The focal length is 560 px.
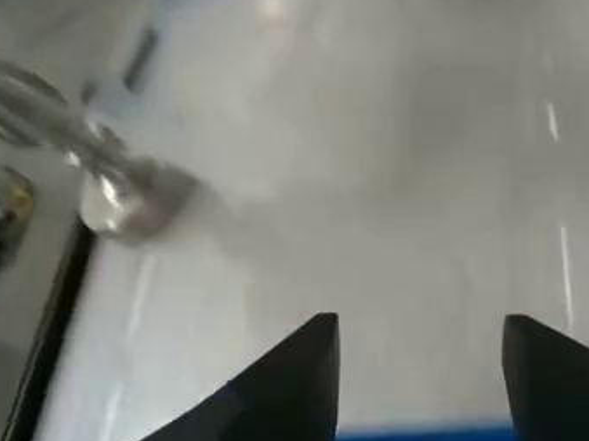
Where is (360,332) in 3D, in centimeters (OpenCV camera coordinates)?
(4.3, 7.2, 35.6)

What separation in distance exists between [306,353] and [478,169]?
11.60 inches

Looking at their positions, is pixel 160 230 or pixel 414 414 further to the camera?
pixel 160 230

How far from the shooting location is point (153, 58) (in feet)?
2.375

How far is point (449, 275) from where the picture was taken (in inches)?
13.09

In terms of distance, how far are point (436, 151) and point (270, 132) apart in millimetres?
177

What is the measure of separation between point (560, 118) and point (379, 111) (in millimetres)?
143

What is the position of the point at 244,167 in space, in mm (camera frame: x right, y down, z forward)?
(-42, -46, 510)

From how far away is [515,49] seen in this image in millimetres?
373

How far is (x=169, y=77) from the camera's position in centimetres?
67.6

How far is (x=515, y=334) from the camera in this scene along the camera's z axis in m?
0.094

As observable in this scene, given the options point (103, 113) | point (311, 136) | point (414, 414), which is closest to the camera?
point (414, 414)

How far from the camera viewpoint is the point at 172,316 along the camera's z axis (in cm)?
48.0

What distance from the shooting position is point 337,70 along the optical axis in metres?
0.486

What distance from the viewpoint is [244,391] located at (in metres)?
0.074

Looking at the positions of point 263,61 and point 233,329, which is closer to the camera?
point 233,329

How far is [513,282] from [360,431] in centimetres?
12.6

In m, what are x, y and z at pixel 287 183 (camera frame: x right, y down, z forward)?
(-0.004, -0.030, 0.463)

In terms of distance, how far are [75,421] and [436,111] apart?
39.3 cm

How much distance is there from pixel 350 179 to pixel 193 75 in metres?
0.296

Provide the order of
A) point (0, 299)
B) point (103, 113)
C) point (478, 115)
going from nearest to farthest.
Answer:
point (478, 115) → point (103, 113) → point (0, 299)

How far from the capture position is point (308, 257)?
0.413 m

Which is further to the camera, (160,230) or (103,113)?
(103,113)
